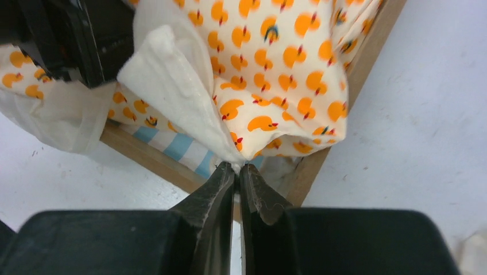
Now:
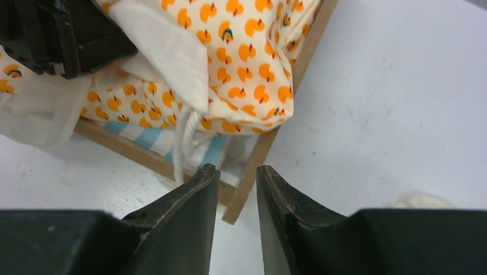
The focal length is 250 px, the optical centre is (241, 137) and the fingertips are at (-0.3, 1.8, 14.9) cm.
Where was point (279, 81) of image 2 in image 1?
[331, 95]
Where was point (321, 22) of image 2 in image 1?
[390, 15]
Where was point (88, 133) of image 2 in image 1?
[114, 144]
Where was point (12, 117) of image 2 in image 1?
[41, 123]
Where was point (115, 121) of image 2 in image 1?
[143, 126]
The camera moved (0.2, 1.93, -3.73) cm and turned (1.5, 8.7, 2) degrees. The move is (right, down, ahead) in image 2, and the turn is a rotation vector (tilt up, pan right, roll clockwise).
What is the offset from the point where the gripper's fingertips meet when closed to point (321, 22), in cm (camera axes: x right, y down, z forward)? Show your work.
Same point in image 1: (390, 15)
Lens distortion: small
Corrected for the turn = (390, 15) rotated by (-1.5, -8.7, -2) degrees = (337, 27)
Disparity in x = 337 - 321 = 16 px
Pixels from centre = 337 - 241 = 96 px
Depth = (focal length × move right - pixels from centre × move ahead) / disparity = (250 × 0.2 - 96 × (-3.73)) / 16 = (50 - (-358.08)) / 16 = 408.08 / 16 = 25.5 cm
Right of the camera ≈ 8.3 cm
Down from the camera ≈ -11.8 cm
From the fingertips = (right, down, depth) - fingertips = (8.3, -11.8, 25.5) - (-0.3, 1.8, 14.9) = (8.6, -13.6, 10.6) cm
Between the fingers? no
